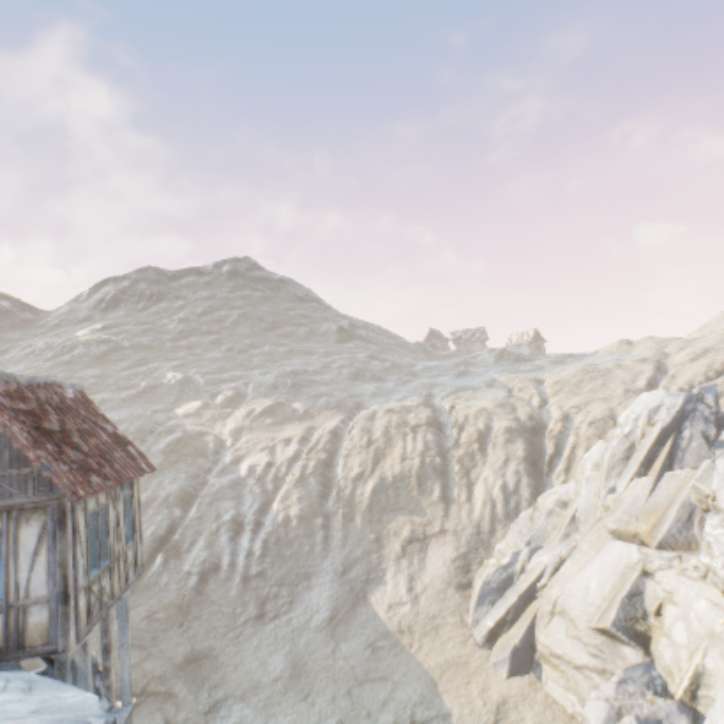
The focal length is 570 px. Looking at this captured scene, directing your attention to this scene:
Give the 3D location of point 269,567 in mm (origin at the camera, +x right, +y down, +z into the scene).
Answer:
(-6036, 12914, 36941)

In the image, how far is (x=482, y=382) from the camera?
66.0 meters

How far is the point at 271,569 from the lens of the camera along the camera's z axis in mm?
36801

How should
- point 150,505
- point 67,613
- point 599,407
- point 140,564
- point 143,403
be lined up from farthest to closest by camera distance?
point 143,403
point 599,407
point 150,505
point 140,564
point 67,613

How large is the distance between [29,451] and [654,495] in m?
27.2

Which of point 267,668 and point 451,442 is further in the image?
point 451,442

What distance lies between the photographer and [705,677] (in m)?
21.5

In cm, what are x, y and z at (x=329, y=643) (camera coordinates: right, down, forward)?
(-187, 1458, 3114)

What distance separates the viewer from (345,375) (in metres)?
76.5

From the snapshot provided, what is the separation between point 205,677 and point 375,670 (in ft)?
28.1

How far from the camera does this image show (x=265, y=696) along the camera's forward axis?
28221 millimetres

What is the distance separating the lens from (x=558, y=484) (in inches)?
1547

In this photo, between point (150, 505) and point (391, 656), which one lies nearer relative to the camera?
point (391, 656)

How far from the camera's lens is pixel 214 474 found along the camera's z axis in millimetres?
47505

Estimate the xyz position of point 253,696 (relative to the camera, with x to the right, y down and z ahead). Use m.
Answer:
(-5.32, 15.82, 28.35)

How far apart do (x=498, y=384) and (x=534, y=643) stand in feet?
122

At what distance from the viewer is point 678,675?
2222cm

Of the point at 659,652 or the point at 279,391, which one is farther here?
the point at 279,391

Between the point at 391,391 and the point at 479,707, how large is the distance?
43584 millimetres

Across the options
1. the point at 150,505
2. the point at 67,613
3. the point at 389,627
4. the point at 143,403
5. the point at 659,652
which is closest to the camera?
the point at 67,613

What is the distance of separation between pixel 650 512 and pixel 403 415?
27.4 metres

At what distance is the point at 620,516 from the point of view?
96.7 ft

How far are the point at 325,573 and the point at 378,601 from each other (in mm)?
4099
